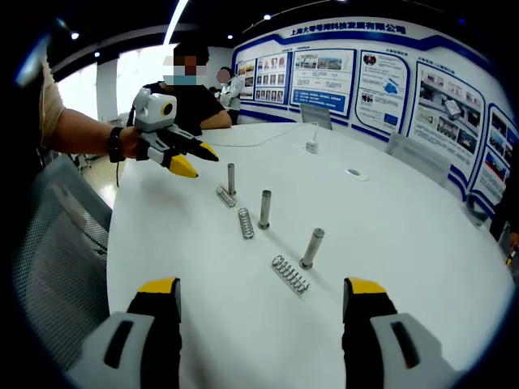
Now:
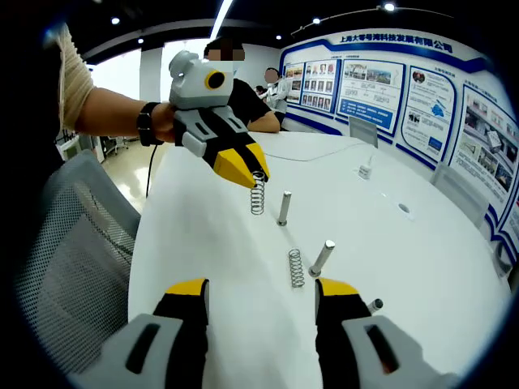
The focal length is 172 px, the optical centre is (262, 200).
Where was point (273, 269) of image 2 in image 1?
[226, 228]
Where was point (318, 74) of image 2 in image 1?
[269, 68]
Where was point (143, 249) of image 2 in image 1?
[117, 233]
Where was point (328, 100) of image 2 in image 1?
[280, 92]
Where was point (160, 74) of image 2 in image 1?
[116, 84]
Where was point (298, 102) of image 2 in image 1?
[252, 98]
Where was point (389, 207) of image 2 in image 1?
[337, 173]
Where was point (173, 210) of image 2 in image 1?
[139, 200]
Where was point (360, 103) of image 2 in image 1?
[312, 91]
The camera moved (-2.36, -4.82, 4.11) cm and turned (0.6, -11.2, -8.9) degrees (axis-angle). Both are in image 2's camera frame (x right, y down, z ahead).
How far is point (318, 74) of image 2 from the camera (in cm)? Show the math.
Match in image 1: (269, 68)
Lens distortion: too large to triangulate
Depth ≈ 251.4 cm
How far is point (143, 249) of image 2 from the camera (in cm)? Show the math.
Match in image 1: (117, 233)
Lens distortion: too large to triangulate
Depth ≈ 19.9 cm
